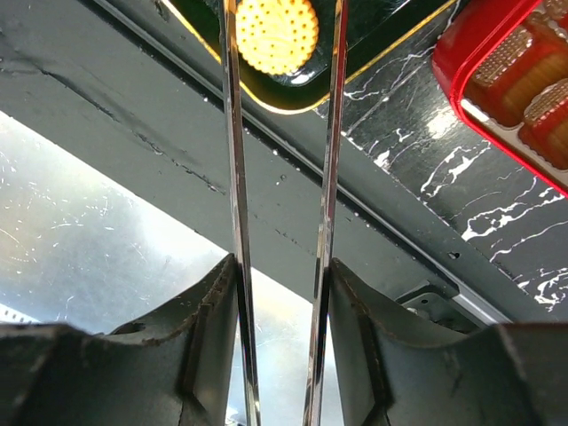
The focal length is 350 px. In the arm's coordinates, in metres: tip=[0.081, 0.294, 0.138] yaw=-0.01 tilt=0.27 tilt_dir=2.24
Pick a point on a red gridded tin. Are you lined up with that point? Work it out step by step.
Red gridded tin: at (501, 57)
Where the gripper would land: (316, 128)
Error right in the image ≈ 0.106 m
Error up in the image ≈ 0.056 m
Image right, in the arm's axes = (cos(yaw), sin(yaw)) = (cos(-0.01), sin(-0.01)) = (1.000, -0.010)
Image up, in the arm's axes = (-sin(yaw), cos(yaw)) = (0.010, 1.000)
Move = error right * image right + error up * image up = 0.106 * (1.000, -0.010) + 0.056 * (0.010, 1.000) = (0.107, 0.055) m
New position = tip + move = (0.081, 0.294) + (0.107, 0.055) = (0.188, 0.349) m
Length of the move = sqrt(0.107^2 + 0.055^2) = 0.120 m
Lined up (within 0.02 m)? 0.120 >= 0.02, so no
